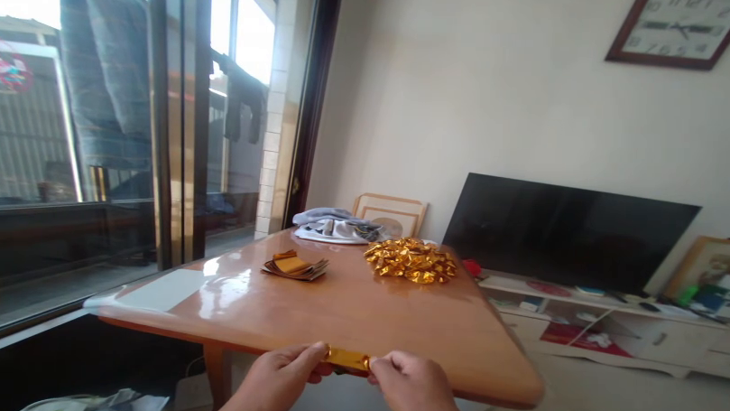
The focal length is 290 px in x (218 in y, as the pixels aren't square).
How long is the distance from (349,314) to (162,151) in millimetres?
907

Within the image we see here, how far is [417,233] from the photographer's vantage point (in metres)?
1.991

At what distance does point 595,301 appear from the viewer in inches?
63.11

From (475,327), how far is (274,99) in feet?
6.043

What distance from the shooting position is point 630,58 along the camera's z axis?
5.543 feet

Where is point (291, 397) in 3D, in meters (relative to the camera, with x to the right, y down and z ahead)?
(-0.074, 0.257, 0.245)

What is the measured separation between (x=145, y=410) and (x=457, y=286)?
2.818 ft

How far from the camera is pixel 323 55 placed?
174.3 centimetres

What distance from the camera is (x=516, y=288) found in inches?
64.90

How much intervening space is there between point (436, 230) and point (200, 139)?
146.9cm

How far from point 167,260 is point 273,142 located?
46.03 inches

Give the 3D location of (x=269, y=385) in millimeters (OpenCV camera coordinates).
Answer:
(-94, 233, 240)

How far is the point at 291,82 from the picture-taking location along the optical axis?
5.910 feet

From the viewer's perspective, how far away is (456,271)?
0.964 m

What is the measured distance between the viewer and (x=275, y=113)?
182.7cm

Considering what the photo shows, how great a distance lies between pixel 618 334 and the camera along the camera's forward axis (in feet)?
5.493

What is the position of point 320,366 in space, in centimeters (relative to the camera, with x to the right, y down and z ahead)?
(-5.6, 27.1, 31.9)
